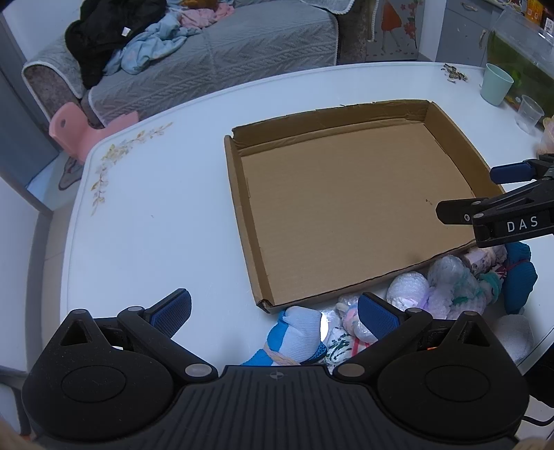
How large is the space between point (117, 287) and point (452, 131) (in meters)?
0.484

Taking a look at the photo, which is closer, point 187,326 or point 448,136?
point 187,326

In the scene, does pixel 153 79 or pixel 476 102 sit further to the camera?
pixel 153 79

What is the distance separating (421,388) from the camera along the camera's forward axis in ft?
0.158

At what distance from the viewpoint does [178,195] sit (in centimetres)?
33.2

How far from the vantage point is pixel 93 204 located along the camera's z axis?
1.165ft

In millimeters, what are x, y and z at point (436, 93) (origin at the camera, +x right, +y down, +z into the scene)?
(310, -276, 380)

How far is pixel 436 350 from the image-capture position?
0.203ft

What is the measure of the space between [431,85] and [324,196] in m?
0.383

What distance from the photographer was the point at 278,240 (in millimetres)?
278

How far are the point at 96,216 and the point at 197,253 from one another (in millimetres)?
210

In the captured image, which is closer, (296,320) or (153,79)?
(296,320)

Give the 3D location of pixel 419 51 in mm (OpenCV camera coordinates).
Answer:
(838, -1089, 1070)

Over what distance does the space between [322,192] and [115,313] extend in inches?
11.52

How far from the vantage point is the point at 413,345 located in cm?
7.3

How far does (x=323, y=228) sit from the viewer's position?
277 mm

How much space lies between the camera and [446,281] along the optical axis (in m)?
0.197

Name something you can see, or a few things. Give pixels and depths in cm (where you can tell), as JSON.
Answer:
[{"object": "white table", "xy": [155, 225], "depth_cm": 31.5}, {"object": "clear plastic cup", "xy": [529, 114]}, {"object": "mint cup", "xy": [496, 83]}]
